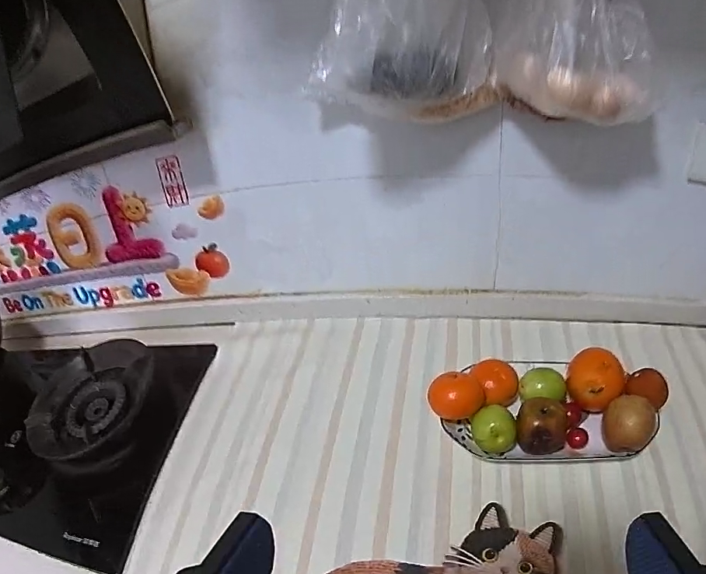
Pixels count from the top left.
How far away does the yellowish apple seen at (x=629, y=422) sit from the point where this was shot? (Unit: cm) 43.2 cm
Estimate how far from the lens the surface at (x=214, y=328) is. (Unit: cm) 80.0 cm
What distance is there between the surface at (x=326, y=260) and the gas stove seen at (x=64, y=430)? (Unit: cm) 49.0 cm
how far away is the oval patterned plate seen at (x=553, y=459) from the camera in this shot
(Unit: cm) 47.5 cm
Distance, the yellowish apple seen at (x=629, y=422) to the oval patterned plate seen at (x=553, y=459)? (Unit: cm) 9.7 cm
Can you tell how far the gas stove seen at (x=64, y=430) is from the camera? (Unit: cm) 62.1 cm
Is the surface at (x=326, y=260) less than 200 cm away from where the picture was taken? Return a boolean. true
